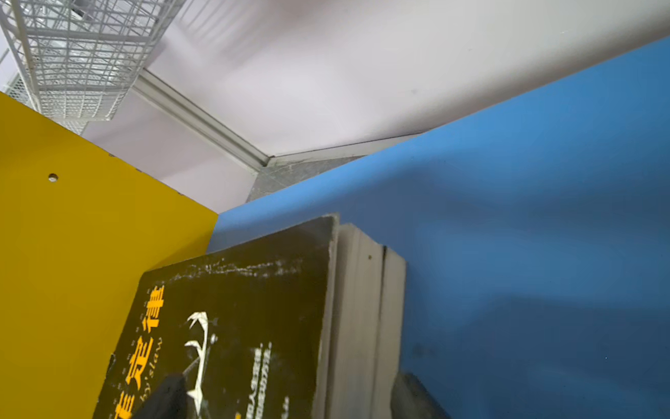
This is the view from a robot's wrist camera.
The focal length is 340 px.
Input: Please report how much more distance separates the camera from the point at (177,119) than from the point at (270,4).
A) 100.2 centimetres B) 52.5 centimetres C) 27.6 centimetres
Output: C)
Input: I'd like the distance from the camera to the point at (503,213).
A) 12.5 centimetres B) 8.1 centimetres
Output: A)
Input: Please tell me whether the point at (203,80) or the point at (159,293) is farther from the camera.
A) the point at (203,80) B) the point at (159,293)
Output: A)
Input: Tell me the distance between the camera and the point at (295,94).
A) 44.2 centimetres B) 21.9 centimetres C) 89.0 centimetres
Output: A)
Input: If I drew a straight line from the point at (78,394) to the point at (270,4), how long would it be?
A) 61.9 centimetres B) 18.8 centimetres C) 34.1 centimetres D) 112.3 centimetres
Output: C)
Input: How far does the camera sit from the point at (78,394)?
A) 11.6 centimetres B) 21.9 centimetres
Output: B)
Input: Give the 3D distance separating the point at (295,94) and the point at (177,119).
A) 17.5 centimetres B) 28.2 centimetres
Output: B)
